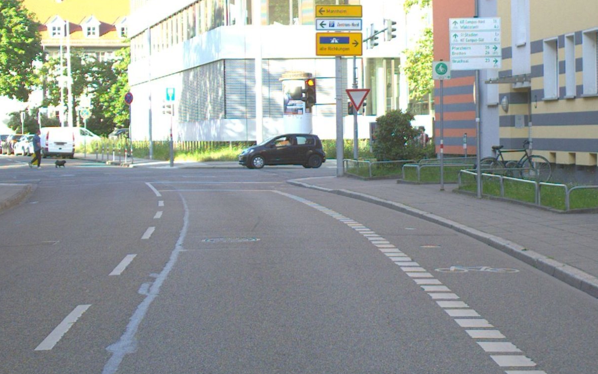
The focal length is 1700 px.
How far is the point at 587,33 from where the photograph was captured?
35926 millimetres

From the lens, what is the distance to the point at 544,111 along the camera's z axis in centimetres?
4160

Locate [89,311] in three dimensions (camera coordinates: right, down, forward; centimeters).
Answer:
(-171, 100, 1390)

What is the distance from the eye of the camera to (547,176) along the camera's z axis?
34.0 metres

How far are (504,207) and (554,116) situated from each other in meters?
9.98

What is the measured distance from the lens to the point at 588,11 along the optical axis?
3582 cm

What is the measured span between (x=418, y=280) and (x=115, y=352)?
19.4ft

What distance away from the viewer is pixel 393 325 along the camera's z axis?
13.0 metres

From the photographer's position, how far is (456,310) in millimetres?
14083

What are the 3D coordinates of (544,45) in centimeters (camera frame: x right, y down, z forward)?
(576, -330, 3990)

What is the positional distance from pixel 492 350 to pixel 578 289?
463cm

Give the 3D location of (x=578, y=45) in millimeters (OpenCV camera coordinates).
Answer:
(6035, -3038, 36589)

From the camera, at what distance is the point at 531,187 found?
34939 millimetres

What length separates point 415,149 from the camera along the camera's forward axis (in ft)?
166

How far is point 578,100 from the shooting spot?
36866 mm
